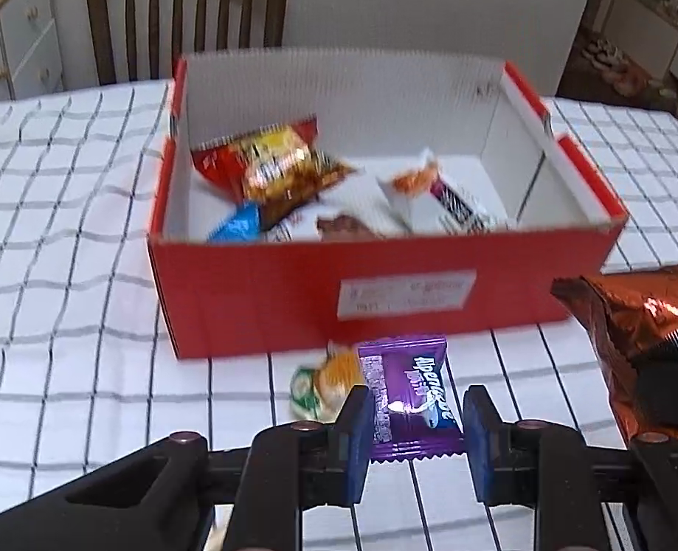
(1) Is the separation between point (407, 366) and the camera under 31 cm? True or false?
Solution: True
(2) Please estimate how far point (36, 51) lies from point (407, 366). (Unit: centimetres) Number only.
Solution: 108.6
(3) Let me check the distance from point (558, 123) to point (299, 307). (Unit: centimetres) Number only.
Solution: 42.7
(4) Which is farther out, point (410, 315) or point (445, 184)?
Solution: point (445, 184)
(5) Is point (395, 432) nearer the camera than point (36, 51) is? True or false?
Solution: True
